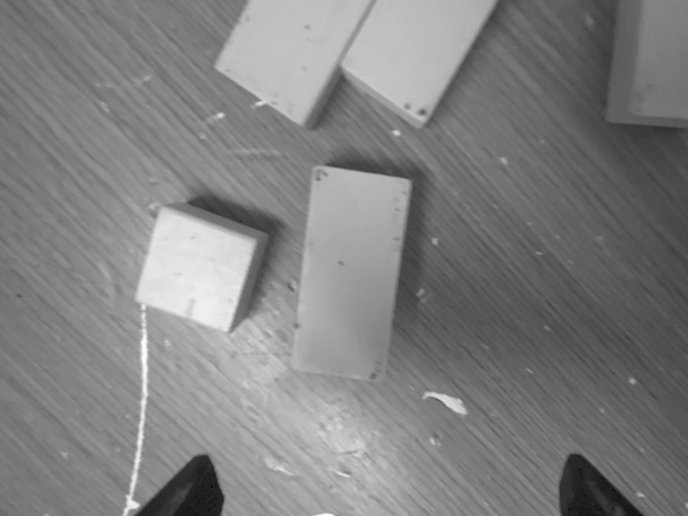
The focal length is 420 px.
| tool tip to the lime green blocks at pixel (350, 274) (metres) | 0.05 |
